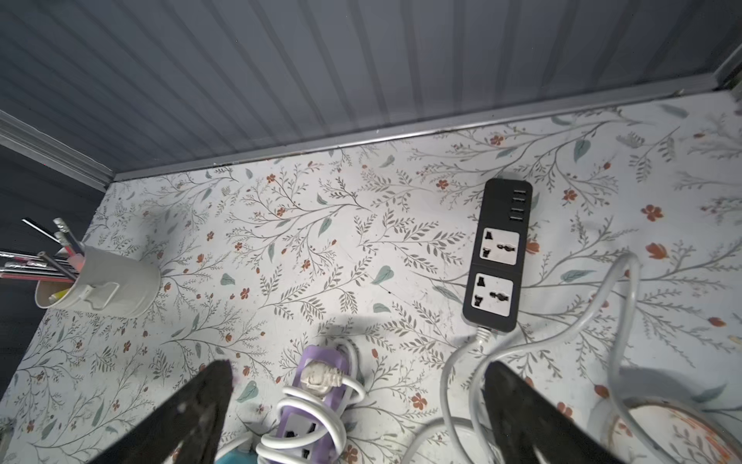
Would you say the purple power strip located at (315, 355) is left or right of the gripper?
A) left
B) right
A

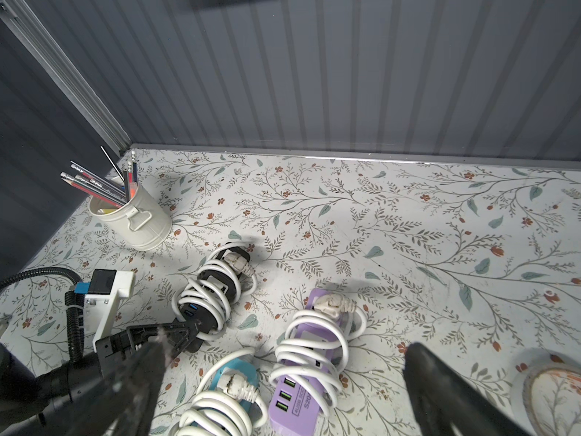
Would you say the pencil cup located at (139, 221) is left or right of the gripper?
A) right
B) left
B

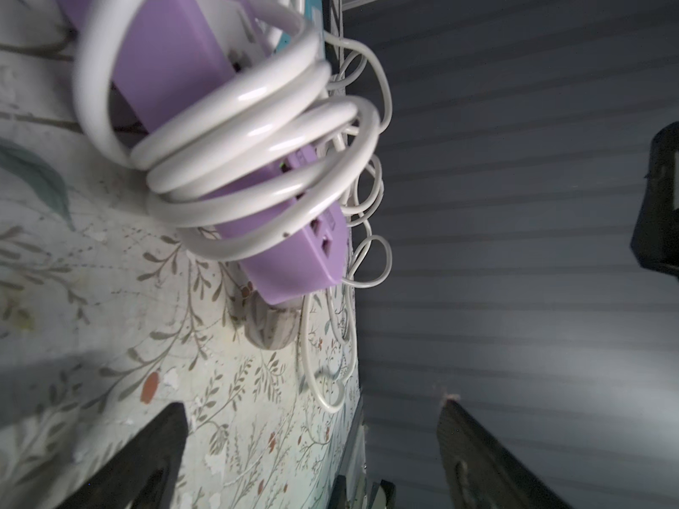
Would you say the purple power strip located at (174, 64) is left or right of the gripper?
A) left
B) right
A

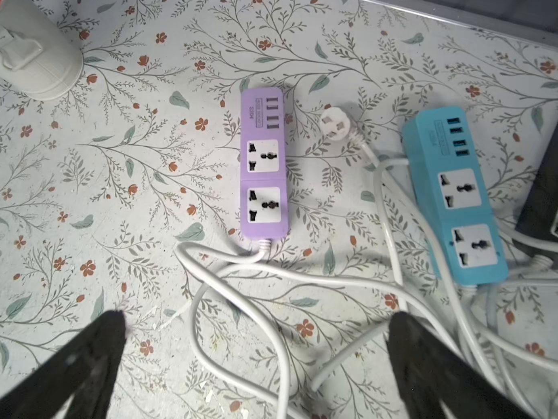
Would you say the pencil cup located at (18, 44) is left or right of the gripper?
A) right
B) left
B

